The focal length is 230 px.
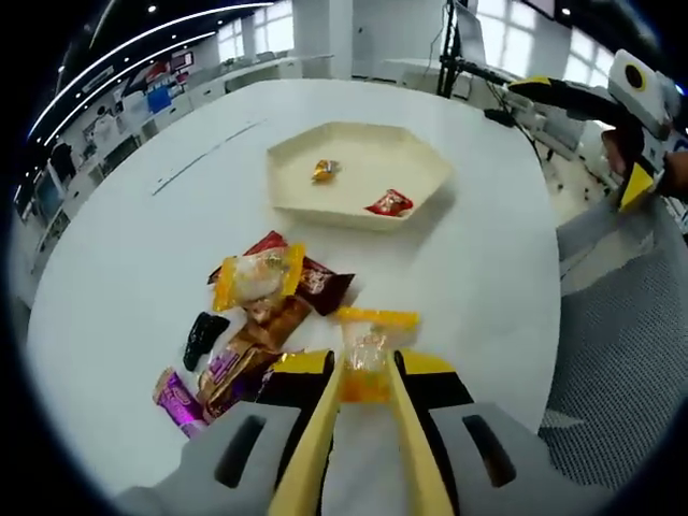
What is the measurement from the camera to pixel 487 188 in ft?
0.85

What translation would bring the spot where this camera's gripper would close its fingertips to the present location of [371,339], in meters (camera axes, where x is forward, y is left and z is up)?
(0.006, -0.009, -0.001)

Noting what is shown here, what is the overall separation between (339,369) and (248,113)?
61.9 centimetres

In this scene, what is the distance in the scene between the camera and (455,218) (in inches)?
8.74

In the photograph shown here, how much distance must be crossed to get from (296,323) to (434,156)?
23.5cm

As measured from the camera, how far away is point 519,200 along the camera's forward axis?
9.91 inches

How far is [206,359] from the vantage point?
12.9cm

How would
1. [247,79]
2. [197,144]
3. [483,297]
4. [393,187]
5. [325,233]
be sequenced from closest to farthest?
[483,297]
[325,233]
[393,187]
[197,144]
[247,79]

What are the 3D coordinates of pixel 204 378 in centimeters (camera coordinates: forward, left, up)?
(10.5, 10.2, -8.1)

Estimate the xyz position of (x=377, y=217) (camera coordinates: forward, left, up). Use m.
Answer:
(0.175, -0.013, 0.029)

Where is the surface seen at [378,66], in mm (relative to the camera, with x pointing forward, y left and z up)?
(3397, -349, 3783)

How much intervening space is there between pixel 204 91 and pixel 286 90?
5.900ft

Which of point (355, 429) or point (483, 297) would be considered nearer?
point (355, 429)

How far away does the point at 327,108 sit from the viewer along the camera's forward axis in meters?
0.43

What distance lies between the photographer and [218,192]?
24.7cm

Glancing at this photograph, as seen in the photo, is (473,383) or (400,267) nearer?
(473,383)

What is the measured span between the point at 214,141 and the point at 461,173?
470 millimetres

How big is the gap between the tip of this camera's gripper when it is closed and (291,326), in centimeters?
5.3

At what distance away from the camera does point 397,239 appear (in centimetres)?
20.4

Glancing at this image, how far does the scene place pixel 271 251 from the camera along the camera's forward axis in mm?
152

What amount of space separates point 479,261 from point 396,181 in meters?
0.13

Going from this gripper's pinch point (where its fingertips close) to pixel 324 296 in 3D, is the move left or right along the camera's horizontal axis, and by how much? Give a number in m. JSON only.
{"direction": "left", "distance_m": 0.023}

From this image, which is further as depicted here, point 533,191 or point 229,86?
point 229,86

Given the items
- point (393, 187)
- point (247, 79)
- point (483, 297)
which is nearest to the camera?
point (483, 297)

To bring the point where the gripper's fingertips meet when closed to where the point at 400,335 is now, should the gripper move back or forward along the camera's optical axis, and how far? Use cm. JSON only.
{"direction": "forward", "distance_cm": 1.9}

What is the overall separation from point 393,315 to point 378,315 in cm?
1.0

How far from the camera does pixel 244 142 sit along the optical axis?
33.7cm
